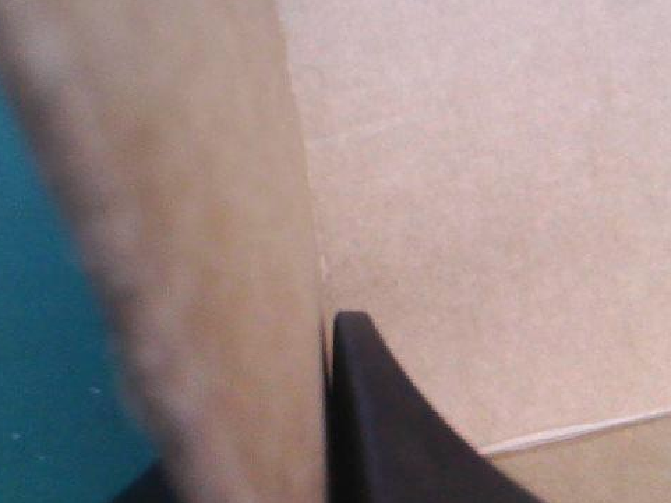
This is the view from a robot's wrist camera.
**Question:** Estimate the camera's range to pixel 398,337. In centimetres, please. A rough figure will do. Write numbers in words.
**Answer:** Twenty-two centimetres.

**Question:** Estimate the camera's range to pixel 645,493. In centimetres, please. A rough figure will do. Write numbers in words.
**Answer:** Twenty-three centimetres.

**Question:** Estimate the camera's range to pixel 574,279. In centimetres, please. A rough figure will do. Write numbers in words.
**Answer:** Twenty-one centimetres.

